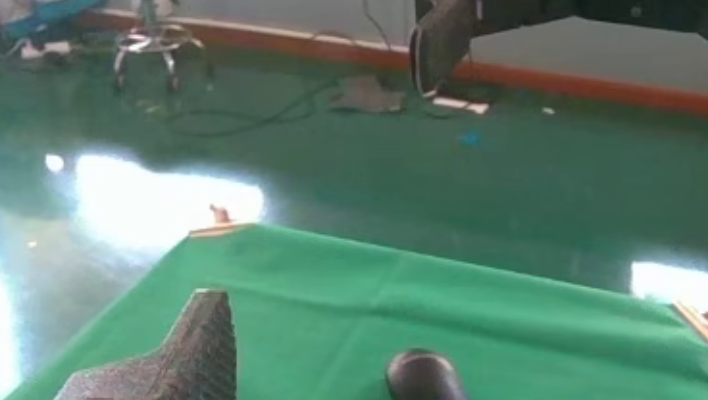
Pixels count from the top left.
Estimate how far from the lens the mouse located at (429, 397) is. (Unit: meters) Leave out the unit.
0.70

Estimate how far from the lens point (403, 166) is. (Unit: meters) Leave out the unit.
3.12

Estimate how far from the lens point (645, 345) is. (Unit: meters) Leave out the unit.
0.78

